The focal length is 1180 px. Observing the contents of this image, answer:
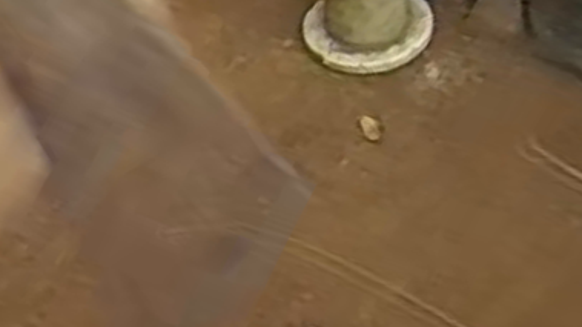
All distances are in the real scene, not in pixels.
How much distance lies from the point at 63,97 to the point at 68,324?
4.364 feet

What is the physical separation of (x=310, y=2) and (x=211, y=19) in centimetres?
18.0

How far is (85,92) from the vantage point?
0.741ft

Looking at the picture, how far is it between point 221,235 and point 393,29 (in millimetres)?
1733

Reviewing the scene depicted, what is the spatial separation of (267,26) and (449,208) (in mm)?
477

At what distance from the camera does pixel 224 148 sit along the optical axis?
0.210 meters

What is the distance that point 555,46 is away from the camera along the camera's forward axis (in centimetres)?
188.6

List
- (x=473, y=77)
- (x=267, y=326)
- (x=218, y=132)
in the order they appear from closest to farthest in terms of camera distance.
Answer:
(x=218, y=132) < (x=267, y=326) < (x=473, y=77)

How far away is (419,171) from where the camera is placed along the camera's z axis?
5.743ft

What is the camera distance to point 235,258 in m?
0.206

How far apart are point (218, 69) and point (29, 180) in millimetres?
1674

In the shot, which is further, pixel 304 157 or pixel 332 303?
pixel 304 157

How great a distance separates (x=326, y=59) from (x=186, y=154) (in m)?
1.706

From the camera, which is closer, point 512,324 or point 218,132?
point 218,132

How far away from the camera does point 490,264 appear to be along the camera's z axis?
1609mm

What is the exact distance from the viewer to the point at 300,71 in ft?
6.201

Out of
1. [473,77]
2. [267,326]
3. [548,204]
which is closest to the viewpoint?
[267,326]

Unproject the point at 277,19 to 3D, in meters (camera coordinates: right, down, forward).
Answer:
(-0.023, -0.244, 1.985)

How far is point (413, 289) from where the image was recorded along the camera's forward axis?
159.8 centimetres

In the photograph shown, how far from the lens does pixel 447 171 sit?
175.1cm

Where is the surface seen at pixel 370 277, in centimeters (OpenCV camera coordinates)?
(10.7, 15.3, 160.3)

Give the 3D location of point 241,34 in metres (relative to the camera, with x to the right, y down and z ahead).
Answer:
(-0.082, -0.215, 1.958)

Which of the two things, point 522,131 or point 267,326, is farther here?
point 522,131
